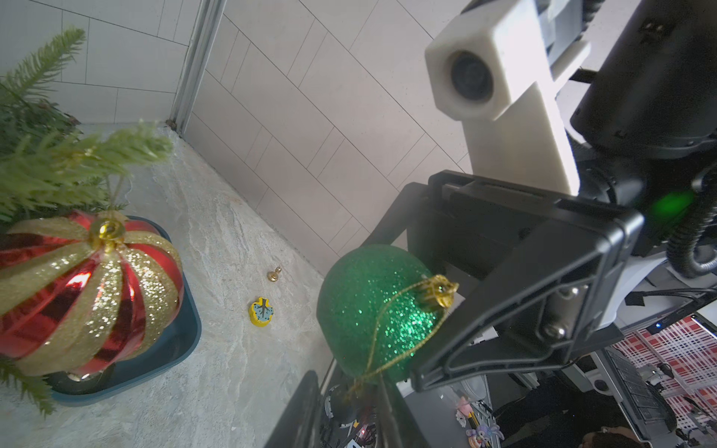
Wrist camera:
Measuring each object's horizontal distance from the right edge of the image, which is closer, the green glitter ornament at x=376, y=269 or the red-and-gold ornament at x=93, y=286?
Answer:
The green glitter ornament.
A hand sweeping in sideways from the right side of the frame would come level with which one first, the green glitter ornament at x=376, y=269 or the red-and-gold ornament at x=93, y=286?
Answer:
The green glitter ornament.
